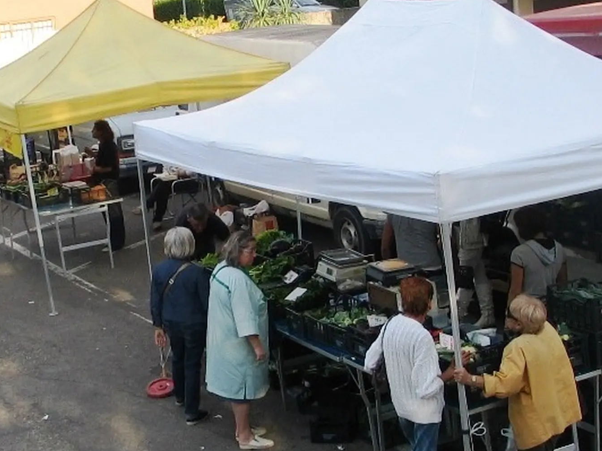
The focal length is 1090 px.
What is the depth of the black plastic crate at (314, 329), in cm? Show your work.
Endpoints: (305, 315), (326, 344)
Real size ≈ 24.6 cm
Size in the image = √((326 - 305)² + (344 - 315)²) = 36 px
Depth = focal length · real size / size in the image = 1090 · 24.6 / 36 = 744.8 cm
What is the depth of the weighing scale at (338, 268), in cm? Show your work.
Endpoints: (316, 265), (367, 265)
Real size ≈ 36.4 cm
Size in the image = 367 - 316 = 51 px
Depth = focal length · real size / size in the image = 1090 · 36.4 / 51 = 778.0 cm
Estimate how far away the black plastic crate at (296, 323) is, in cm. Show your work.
Endpoints: (287, 309), (302, 337)
Real size ≈ 23.1 cm
Size in the image = √((302 - 287)² + (337 - 309)²) = 32 px
Depth = focal length · real size / size in the image = 1090 · 23.1 / 32 = 786.8 cm
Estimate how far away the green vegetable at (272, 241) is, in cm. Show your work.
Endpoints: (257, 245), (293, 236)
Real size ≈ 31.1 cm
Size in the image = √((293 - 257)² + (245 - 236)²) = 37 px
Depth = focal length · real size / size in the image = 1090 · 31.1 / 37 = 916.2 cm
